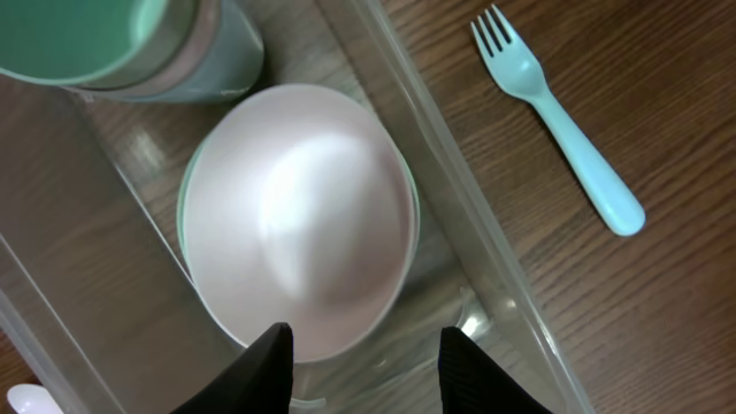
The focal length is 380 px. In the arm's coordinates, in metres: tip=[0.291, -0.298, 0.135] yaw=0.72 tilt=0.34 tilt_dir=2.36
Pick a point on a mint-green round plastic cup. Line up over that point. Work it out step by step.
Mint-green round plastic cup: at (77, 41)
Going straight down, the gripper lands at: (373, 242)
Gap right in the picture: about -0.087 m
Gap up in the picture: about 0.081 m
Picture right, in the arm's axes = (cos(yaw), sin(yaw)) = (cos(0.72), sin(0.72)) = (0.752, 0.659)
Picture up, in the arm's axes = (-sin(yaw), cos(yaw)) = (-0.659, 0.752)
Move = gap right * picture right + gap up * picture up = -0.087 * (0.752, 0.659) + 0.081 * (-0.659, 0.752) = (-0.119, 0.004) m
New position = tip + move = (0.291, -0.298) + (-0.119, 0.004) = (0.172, -0.294) m
Distance to move = sqrt((-0.119)^2 + 0.004^2) = 0.119 m
Already lined up (within 0.02 m)? 0.119 >= 0.02, so no
